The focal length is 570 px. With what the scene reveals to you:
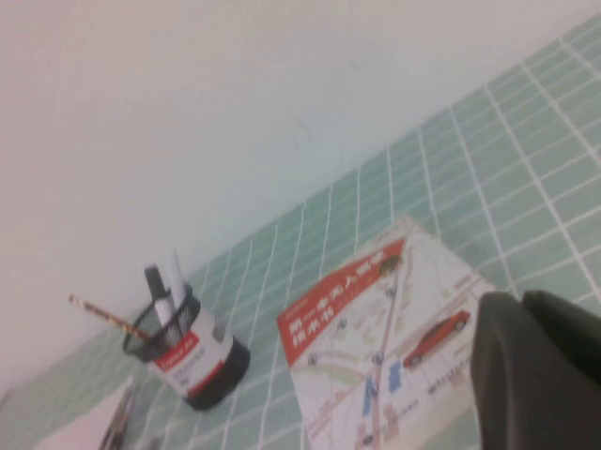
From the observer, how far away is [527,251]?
0.43 meters

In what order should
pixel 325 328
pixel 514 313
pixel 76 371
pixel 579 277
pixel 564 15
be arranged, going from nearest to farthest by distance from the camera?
pixel 514 313 → pixel 579 277 → pixel 325 328 → pixel 564 15 → pixel 76 371

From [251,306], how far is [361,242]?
0.16 metres

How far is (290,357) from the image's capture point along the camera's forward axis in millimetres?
517

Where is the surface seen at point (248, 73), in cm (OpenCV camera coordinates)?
(-6.0, -21.2, 76.3)

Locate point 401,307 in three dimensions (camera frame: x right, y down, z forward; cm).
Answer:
(8.7, 6.2, 45.6)

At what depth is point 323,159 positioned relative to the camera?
0.82 meters

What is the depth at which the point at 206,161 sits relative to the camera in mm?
837

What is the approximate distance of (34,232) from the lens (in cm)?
93.4

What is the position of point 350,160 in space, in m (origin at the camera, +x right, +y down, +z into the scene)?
(0.083, -0.101, 0.813)

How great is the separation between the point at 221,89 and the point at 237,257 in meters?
0.25

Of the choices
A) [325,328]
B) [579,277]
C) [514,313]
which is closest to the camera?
[514,313]

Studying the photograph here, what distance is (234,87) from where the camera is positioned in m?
0.77

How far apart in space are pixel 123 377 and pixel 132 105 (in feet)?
1.25

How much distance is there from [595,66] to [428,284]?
31.7 centimetres

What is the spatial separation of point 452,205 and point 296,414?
0.25 m

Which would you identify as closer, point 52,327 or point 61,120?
point 61,120

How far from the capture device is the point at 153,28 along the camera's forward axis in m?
0.74

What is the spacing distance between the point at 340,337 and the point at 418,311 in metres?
0.08

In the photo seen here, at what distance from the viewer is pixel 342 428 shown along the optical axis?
40.0 cm

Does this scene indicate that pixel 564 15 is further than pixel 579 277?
Yes

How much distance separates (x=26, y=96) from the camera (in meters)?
0.81

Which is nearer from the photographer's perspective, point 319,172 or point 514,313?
point 514,313
